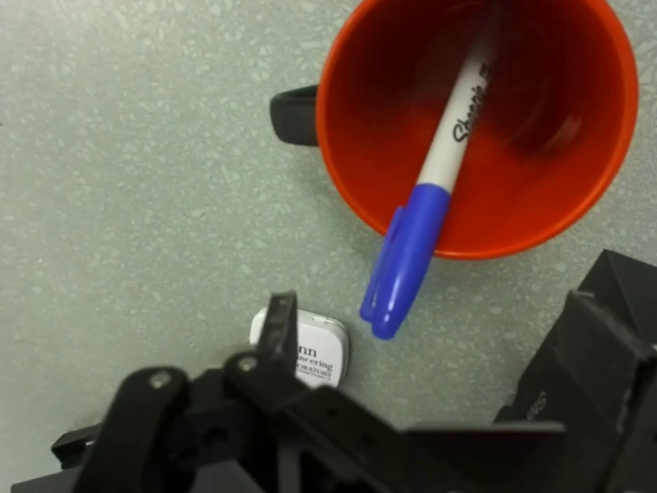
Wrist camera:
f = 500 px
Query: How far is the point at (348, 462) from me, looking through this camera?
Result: 3.1 inches
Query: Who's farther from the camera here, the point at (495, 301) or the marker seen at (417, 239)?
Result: the point at (495, 301)
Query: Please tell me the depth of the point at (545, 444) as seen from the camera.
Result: 3.6 inches
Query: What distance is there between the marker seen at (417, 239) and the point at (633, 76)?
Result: 2.7 inches
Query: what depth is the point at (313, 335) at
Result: 11.6 inches
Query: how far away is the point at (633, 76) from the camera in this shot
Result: 4.7 inches
